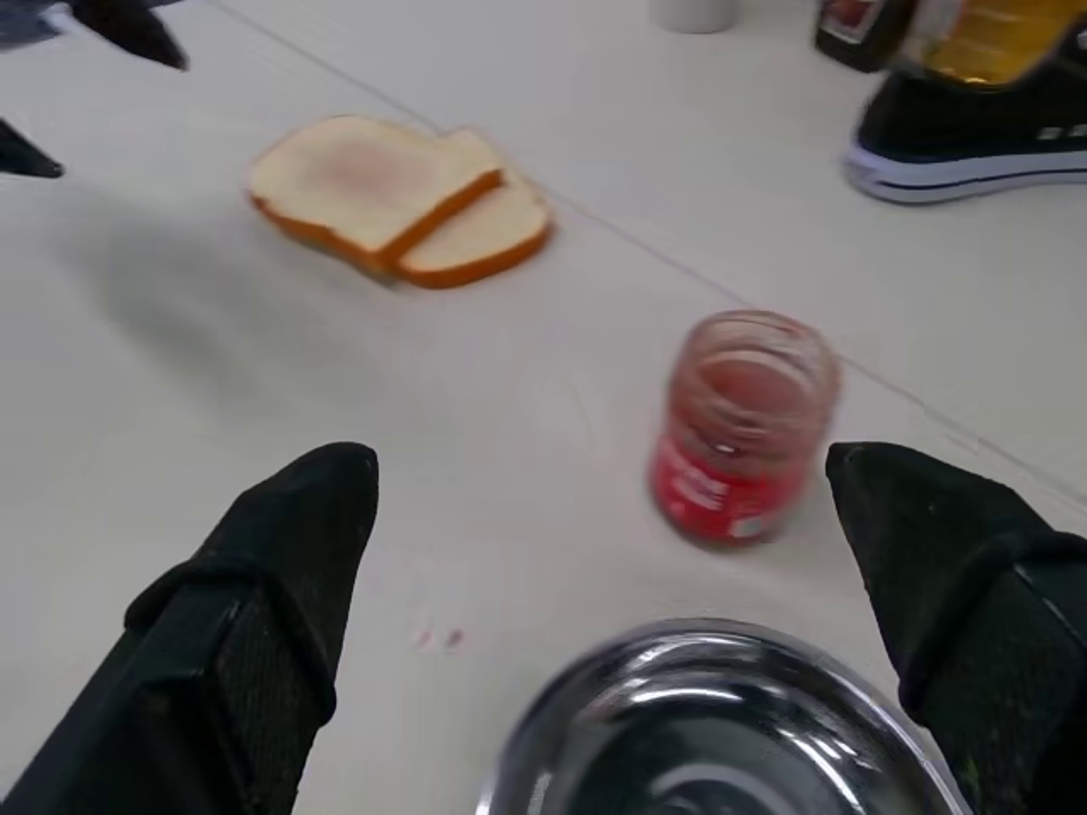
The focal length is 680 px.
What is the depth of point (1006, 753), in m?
0.07
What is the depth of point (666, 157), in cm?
44.1
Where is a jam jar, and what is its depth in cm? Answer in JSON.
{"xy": [734, 483], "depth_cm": 23.1}
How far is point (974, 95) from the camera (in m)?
0.38
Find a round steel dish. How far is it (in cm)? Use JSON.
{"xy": [692, 717], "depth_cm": 22.2}
